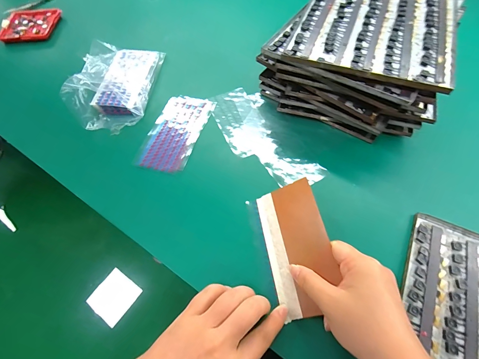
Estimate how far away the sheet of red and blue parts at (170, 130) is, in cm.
37.5
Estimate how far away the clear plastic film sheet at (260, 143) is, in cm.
36.8
